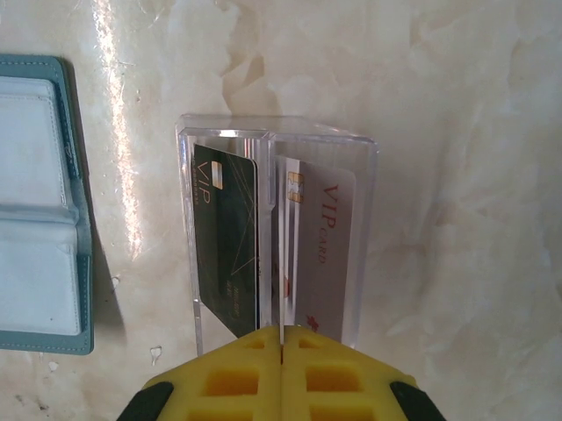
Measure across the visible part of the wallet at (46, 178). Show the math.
True size ~ 15.5 cm
Opposite edges: (46, 56), (46, 351)
Size in pixels = 351 - 56 = 295 px
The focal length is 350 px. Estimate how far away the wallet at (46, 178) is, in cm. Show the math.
Depth = focal length * true size / size in pixels = 350 * 15.5 / 295 = 18.4 cm
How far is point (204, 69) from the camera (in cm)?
15.7
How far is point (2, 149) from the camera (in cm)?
16.7
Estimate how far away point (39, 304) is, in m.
0.183
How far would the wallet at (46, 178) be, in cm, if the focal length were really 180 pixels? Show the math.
Depth = focal length * true size / size in pixels = 180 * 15.5 / 295 = 9.5 cm
